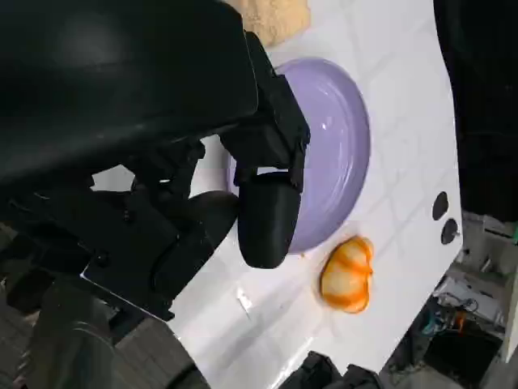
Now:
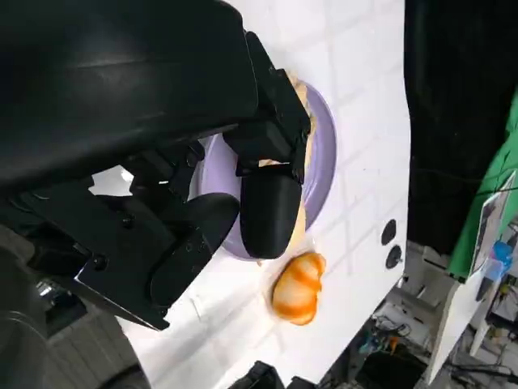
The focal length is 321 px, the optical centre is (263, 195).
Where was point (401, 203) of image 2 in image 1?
[451, 174]
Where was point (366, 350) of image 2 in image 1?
[430, 330]
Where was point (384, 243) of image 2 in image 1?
[436, 218]
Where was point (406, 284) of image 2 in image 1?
[468, 257]
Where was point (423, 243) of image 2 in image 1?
[482, 212]
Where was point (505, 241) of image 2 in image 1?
out of view
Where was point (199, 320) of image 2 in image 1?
[248, 318]
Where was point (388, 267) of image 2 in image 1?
[443, 242]
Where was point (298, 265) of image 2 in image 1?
[343, 252]
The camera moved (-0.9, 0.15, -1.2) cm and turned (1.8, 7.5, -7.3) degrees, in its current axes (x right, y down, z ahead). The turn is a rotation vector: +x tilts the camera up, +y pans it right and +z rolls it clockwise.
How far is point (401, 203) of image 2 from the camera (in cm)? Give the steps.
Same point in image 1: (451, 174)
Lens distortion: small
Without the rotation = (451, 174) rotated by (-1.8, -7.5, 7.3) degrees = (399, 205)
Shift in x = 399 - 401 = -2 px, too small to triangulate
Depth by eye ≈ 65.4 cm
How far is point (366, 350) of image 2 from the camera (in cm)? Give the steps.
Same point in image 1: (430, 330)
Lens distortion: small
Without the rotation = (430, 330) rotated by (-1.8, -7.5, 7.3) degrees = (364, 351)
Shift in x = 364 - 366 = -2 px, too small to triangulate
Depth by eye ≈ 115.8 cm
